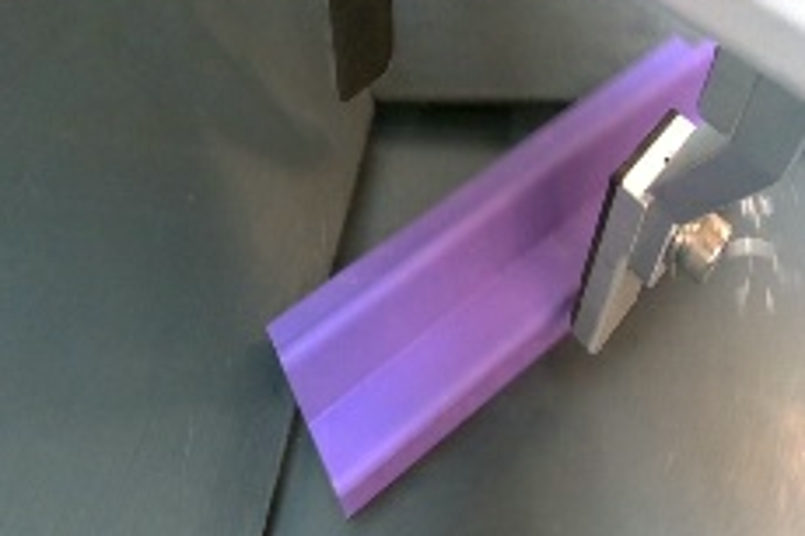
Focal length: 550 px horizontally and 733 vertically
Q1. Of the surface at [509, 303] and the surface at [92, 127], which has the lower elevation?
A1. surface at [509, 303]

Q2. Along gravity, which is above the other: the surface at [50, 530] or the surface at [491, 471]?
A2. surface at [50, 530]

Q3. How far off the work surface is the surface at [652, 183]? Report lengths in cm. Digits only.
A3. 5.6

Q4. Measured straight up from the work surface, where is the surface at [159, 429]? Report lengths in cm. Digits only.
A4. 3.1

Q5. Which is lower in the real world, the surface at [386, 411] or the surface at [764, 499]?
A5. surface at [764, 499]

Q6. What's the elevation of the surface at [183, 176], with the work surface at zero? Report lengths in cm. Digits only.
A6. 4.4

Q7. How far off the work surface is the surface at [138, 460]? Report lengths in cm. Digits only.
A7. 3.2

